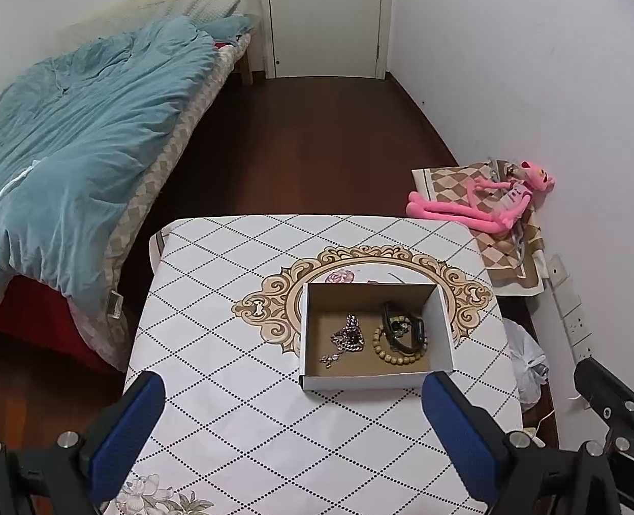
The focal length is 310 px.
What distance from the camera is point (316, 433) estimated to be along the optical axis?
33.4 centimetres

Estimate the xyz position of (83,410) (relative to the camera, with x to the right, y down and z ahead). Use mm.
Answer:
(-726, 468, 682)

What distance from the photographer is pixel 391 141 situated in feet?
5.169

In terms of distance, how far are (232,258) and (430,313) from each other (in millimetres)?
315

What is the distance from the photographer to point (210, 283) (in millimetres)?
464

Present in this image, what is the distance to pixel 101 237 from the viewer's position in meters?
0.453

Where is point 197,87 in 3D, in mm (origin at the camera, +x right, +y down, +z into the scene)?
(-400, -604, 912)

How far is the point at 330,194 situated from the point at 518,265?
2.568 ft

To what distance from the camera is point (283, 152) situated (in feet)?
4.821

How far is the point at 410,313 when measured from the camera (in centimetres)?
41.6

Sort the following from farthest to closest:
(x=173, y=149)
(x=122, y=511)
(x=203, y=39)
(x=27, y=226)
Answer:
(x=203, y=39)
(x=173, y=149)
(x=27, y=226)
(x=122, y=511)

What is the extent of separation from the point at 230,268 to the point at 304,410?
0.811 feet

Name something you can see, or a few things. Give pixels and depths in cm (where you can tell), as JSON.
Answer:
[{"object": "teal duvet", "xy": [51, 166], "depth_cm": 41.5}, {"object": "pink plush toy", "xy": [487, 201], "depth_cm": 93.7}, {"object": "silver chain necklace", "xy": [344, 339]}, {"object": "black watch", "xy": [406, 328], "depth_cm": 41.9}, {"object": "white cardboard box", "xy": [371, 380], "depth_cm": 32.8}, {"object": "wooden bead bracelet", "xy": [391, 350]}]

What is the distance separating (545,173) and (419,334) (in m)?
0.729

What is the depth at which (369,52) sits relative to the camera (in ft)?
6.597

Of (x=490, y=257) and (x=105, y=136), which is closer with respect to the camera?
(x=105, y=136)

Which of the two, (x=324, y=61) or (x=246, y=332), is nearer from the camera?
(x=246, y=332)

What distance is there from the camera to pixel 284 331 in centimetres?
42.0
